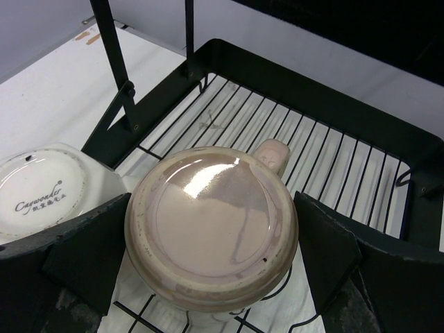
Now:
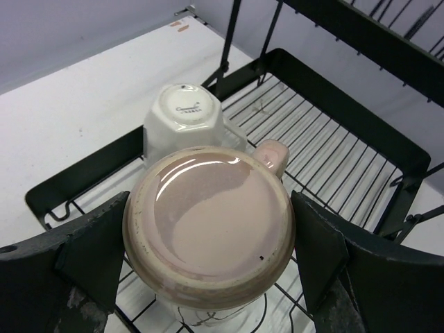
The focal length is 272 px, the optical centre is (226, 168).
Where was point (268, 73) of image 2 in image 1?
[210, 74]
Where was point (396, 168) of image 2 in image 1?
[400, 162]
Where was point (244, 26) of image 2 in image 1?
[170, 18]
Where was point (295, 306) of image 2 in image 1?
out of view
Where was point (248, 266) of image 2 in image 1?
moved
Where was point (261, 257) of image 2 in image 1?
moved
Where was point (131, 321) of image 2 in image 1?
out of view
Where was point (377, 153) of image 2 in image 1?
[371, 148]
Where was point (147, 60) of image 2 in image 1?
[47, 94]
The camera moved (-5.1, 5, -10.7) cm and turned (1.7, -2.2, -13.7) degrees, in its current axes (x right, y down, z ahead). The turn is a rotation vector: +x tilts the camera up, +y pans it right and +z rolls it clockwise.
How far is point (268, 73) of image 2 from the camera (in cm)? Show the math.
In image 1: (210, 74)
Lens distortion: small
Without the rotation = (210, 74) rotated by (-1.7, 2.2, 13.7) degrees = (242, 83)
Parallax in x = 242 − 268 = -26 px
Pixels from centre = 242 − 226 = 16 px
Depth = (focal length × move right − pixels from centre × move ahead) / parallax = (272 × (-5.1) − 16 × (-10.7)) / (-26) = (-1387.2 − (-171.2)) / (-26) = -1216 / (-26) = 46.8 cm
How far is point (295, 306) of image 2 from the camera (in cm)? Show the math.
In image 1: out of view, so can't triangulate
Depth ≈ 27.7 cm
